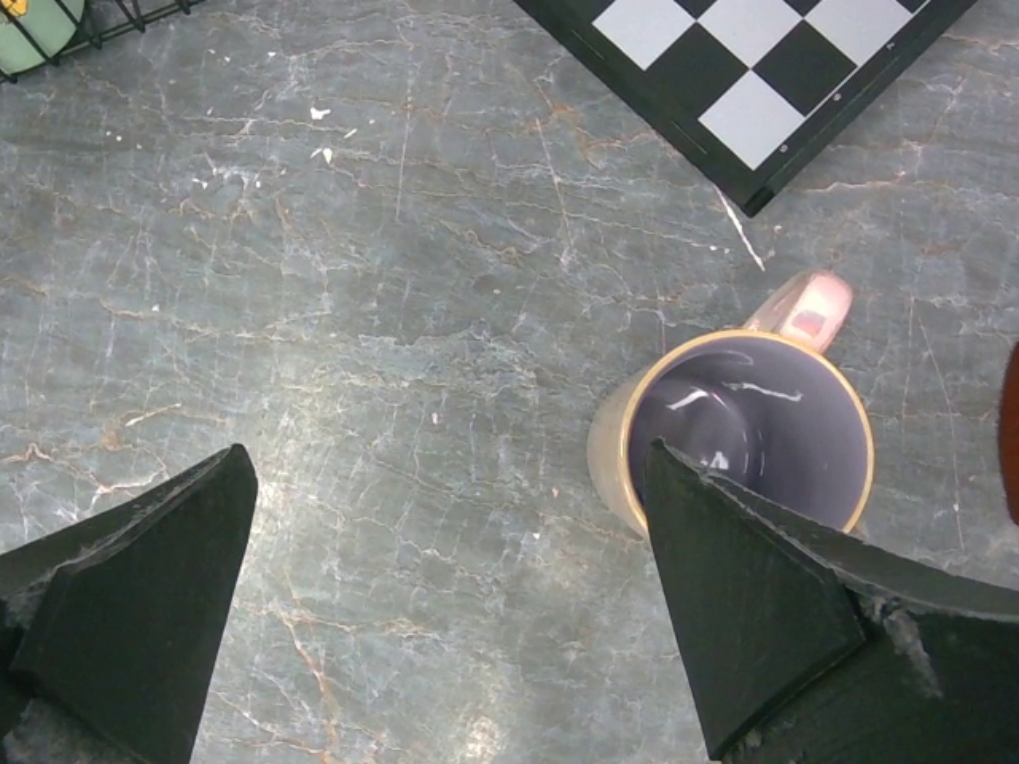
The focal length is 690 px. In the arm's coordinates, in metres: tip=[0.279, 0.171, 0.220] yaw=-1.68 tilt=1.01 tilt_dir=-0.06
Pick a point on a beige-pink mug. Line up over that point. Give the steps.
Beige-pink mug: pixel (737, 448)
Where the gripper would land: (486, 466)
Gap right in the picture ≈ 0.127 m
Gap up in the picture ≈ 0.009 m
Picture right, in the arm's axes = (cos(yaw), sin(yaw)) = (cos(-1.68), sin(-1.68)) = (-0.109, -0.994)
Picture up, in the arm's axes = (-sin(yaw), cos(yaw)) = (0.994, -0.109)
Move = gap right · picture right + gap up · picture up = 0.127 · (-0.109, -0.994) + 0.009 · (0.994, -0.109) = (-0.005, -0.127) m
New position = tip + move = (0.279, 0.171) + (-0.005, -0.127) = (0.274, 0.044) m
Length of the move = √((-0.005)² + (-0.127)²) = 0.127 m
Lined up already (within 0.02 m)? 0.127 ≥ 0.02, so no
